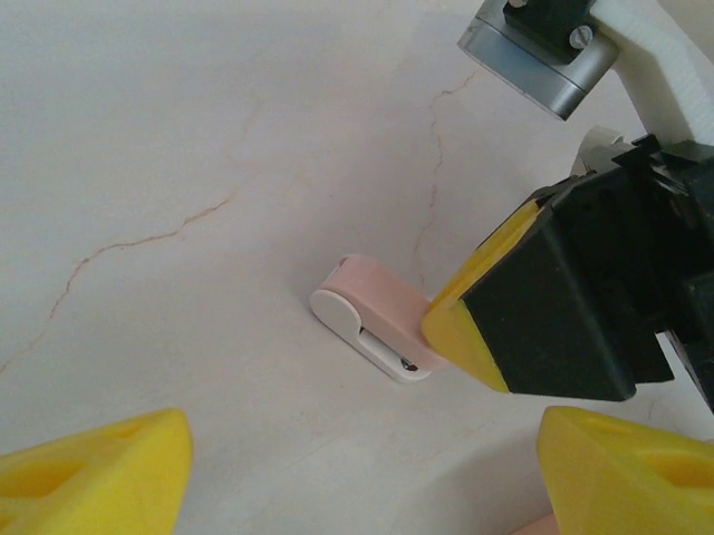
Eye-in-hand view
The estimated length of the stapler located at (368,318) is 6.1 cm.
The real width of the stapler located at (368,318) is roughly 3.9 cm.
